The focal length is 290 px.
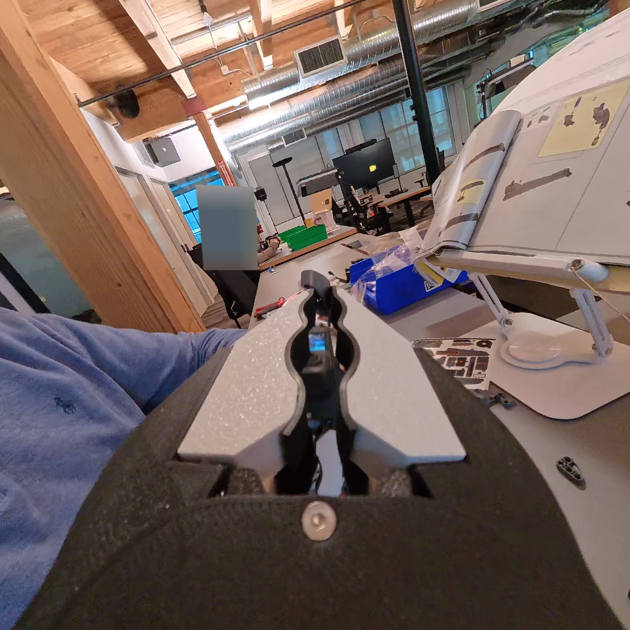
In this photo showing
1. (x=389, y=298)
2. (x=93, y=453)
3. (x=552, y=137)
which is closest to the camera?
(x=93, y=453)

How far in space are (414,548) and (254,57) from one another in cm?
599.2

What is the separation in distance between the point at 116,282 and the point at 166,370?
460 mm

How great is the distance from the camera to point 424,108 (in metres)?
1.048

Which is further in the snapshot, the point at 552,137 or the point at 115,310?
the point at 115,310

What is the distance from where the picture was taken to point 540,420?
13.13 inches

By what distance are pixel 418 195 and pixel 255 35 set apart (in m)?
3.207

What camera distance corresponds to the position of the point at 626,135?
275 millimetres

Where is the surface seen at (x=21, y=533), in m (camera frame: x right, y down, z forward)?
(-0.221, 0.166, 0.225)

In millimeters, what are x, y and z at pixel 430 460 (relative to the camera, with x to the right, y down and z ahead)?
(25, 31, 62)

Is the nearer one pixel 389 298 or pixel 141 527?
pixel 141 527

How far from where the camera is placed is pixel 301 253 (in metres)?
2.113

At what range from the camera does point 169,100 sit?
180.73 inches

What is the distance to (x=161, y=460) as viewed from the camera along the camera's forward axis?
63mm

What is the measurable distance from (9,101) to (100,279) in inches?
15.43

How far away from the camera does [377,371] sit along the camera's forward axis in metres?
0.085

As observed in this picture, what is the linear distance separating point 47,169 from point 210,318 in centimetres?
428.4

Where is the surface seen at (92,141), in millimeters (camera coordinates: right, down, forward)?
(-571, -447, 780)

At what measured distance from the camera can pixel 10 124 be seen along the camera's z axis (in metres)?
0.651

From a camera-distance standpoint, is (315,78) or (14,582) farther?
(315,78)

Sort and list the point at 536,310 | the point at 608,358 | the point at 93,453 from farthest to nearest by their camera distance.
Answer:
the point at 536,310
the point at 608,358
the point at 93,453

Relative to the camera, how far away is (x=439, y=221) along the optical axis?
0.455 metres

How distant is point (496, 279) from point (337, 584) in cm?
78.4
